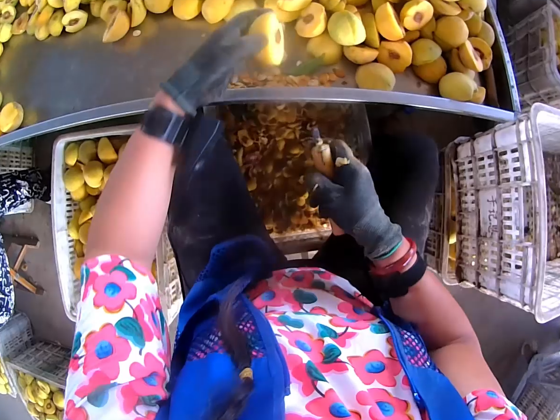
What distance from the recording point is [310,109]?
0.720 m

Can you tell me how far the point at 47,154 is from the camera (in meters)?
0.715

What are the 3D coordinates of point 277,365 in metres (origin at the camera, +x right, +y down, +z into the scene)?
(-0.003, 0.131, 0.220)

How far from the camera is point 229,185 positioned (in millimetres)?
439

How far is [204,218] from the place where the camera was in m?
0.405

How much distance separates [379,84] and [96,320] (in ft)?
1.658

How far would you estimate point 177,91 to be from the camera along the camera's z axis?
0.965 feet

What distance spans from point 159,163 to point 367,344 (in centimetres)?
29.6

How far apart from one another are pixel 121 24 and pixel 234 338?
0.586 m

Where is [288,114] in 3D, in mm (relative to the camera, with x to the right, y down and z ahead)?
(20, -244, 717)

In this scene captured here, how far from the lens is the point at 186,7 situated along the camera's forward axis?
0.428 meters

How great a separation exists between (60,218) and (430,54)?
0.950 metres

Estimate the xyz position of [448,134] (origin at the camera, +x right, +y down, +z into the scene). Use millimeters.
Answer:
(581, -266, 862)

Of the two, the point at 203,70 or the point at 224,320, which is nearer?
the point at 224,320

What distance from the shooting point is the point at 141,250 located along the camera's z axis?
1.018 feet

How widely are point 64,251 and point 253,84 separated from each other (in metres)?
0.682

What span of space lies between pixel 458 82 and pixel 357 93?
0.199 m

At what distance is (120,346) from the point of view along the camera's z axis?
0.620 ft

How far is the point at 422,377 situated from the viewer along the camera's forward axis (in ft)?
0.679
